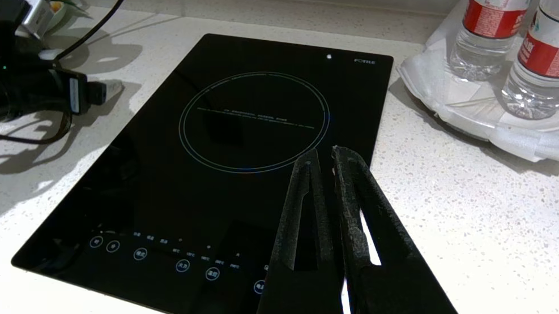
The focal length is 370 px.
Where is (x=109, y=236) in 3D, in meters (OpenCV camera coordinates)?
(-0.167, 0.079, 0.366)

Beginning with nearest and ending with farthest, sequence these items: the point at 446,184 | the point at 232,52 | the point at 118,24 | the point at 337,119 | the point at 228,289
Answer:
the point at 228,289 < the point at 446,184 < the point at 337,119 < the point at 232,52 < the point at 118,24

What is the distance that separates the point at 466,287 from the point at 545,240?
0.323 ft

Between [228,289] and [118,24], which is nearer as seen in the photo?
[228,289]

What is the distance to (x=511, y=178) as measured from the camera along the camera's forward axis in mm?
380

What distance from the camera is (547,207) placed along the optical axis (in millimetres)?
352

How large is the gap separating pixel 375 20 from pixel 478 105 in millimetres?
232

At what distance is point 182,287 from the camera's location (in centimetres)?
32.3

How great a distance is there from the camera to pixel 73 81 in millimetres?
439

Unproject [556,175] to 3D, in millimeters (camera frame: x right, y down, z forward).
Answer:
(304, 20, 378)

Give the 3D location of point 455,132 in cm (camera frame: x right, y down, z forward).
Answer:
(21.3, -3.0, 42.9)

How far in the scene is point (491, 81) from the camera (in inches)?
16.91

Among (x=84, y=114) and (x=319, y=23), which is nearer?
(x=84, y=114)

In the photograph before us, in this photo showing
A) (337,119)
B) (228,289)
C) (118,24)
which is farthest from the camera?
(118,24)

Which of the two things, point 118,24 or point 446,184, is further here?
point 118,24

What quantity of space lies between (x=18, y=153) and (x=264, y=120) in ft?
0.99

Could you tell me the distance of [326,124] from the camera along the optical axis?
448 millimetres

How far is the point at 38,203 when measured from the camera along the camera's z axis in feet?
1.33

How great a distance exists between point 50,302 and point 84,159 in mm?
175

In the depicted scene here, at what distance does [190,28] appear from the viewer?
25.09 inches

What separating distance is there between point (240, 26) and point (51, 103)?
315mm

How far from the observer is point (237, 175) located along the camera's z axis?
405 mm

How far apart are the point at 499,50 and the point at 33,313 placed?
1.786 feet
